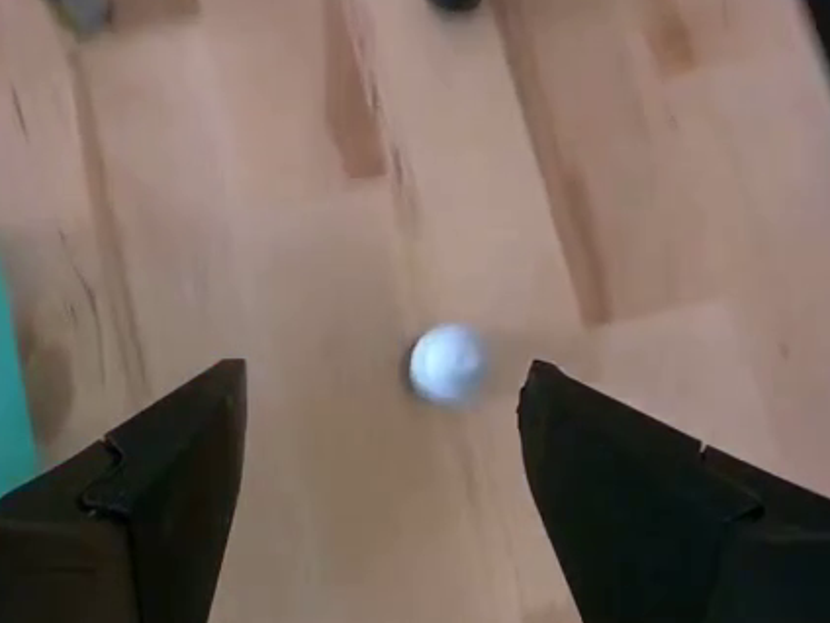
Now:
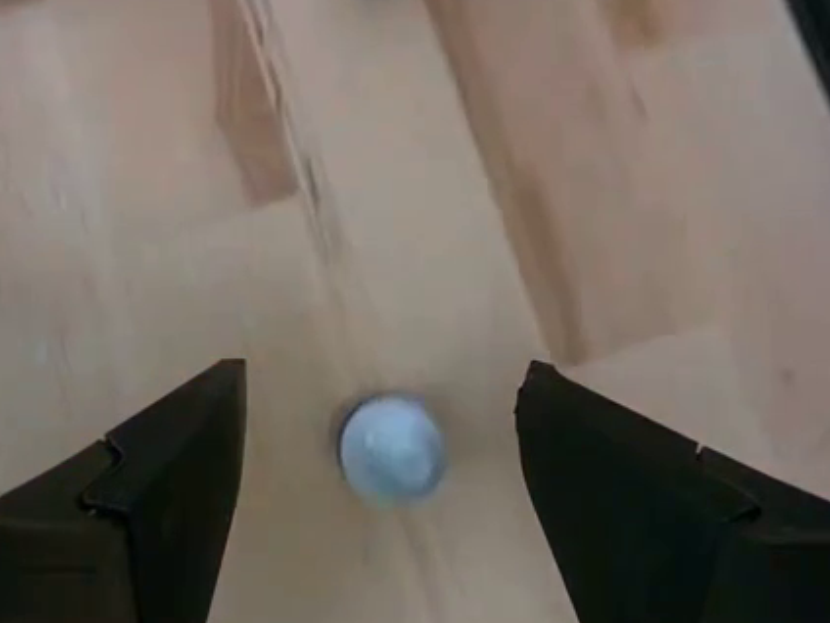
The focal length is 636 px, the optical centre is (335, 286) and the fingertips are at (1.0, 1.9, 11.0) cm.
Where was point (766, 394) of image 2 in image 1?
[767, 365]
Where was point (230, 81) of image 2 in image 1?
[336, 81]
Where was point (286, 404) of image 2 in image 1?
[366, 337]
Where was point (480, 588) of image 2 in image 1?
[511, 486]
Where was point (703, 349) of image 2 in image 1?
[713, 321]
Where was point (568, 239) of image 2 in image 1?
[604, 223]
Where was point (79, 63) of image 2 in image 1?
[224, 69]
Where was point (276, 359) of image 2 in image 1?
[360, 301]
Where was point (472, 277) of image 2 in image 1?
[521, 246]
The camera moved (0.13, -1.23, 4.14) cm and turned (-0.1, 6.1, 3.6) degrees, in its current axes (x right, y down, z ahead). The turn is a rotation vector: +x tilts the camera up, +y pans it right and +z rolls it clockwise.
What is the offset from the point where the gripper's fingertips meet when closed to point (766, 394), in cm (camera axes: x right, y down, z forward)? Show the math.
Match in image 1: (767, 365)
Lens distortion: small
With the camera's turn undone = (767, 365) rotated by (0.1, -6.1, -3.6) degrees = (678, 335)
Shift in x = 678 − 766 = -88 px
Pixels from centre = 678 − 335 = 343 px
Depth = (focal length × move right − pixels from centre × move ahead) ÷ shift = (636 × 0.13 − 343 × 4.14) ÷ (-88) = (82.68 − 1420.02) ÷ (-88) = -1337.34 ÷ (-88) = 15.2 cm
Right of the camera = (x − centre x) × depth ÷ focal length = (766 − 335) × 15.2 ÷ 636 = 10.3 cm
Down from the camera = (y − centre y) × depth ÷ focal length = (394 − 286) × 15.2 ÷ 636 = 2.6 cm
Offset = (right, down, depth) − fingertips = (10.3, 2.6, 15.2) − (1.0, 1.9, 11.0) = (9.3, 0.7, 4.2) cm
Would closing now pinch that exact spot? no
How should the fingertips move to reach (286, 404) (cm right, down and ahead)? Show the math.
Match in image 1: (366, 337)
Lens distortion: small
With the camera's turn undone = (366, 337) rotated by (0.1, -6.1, -3.6) degrees = (301, 336)
Shift in y = 336 − 404 = -68 px
Pixels from centre = 336 − 286 = 50 px
Depth = (focal length × move down − pixels from centre × move ahead) ÷ shift = (636 × (-1.23) − 50 × 4.14) ÷ (-68) = (-782.28 − 207) ÷ (-68) = -989.28 ÷ (-68) = 14.5 cm
Right of the camera = (x − centre x) × depth ÷ focal length = (286 − 335) × 14.5 ÷ 636 = -1.1 cm
Down from the camera = (y − centre y) × depth ÷ focal length = (404 − 286) × 14.5 ÷ 636 = 2.7 cm
Offset = (right, down, depth) − fingertips = (-1.1, 2.7, 14.5) − (1.0, 1.9, 11.0) = (-2.1, 0.8, 3.5) cm
Would closing now pinch that exact spot? no
